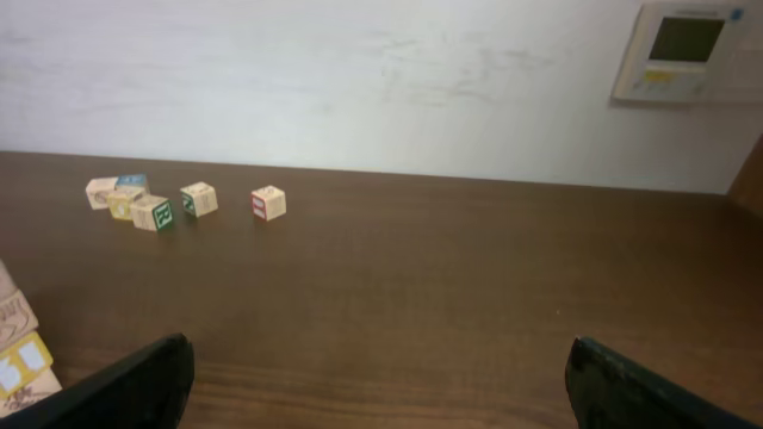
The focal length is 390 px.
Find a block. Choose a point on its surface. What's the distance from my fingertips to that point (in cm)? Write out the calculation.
Where the fingertips would meet: pixel (377, 355), depth ~ 9.5 cm
Block: pixel (268, 197), depth ~ 47.2 cm
Ahead = object depth - fingertip depth = 47.2 - 9.5 = 37.7 cm
Right of the fingertips ~ -13.3 cm
Down from the fingertips ~ -5.4 cm
Straight-line distance = sqrt(ahead**2 + right**2 + down**2) = sqrt(37.7**2 + (-13.3)**2 + (-5.4)**2) = 40.3 cm
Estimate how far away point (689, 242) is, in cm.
49.3
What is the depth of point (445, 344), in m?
0.32
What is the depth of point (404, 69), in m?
0.56
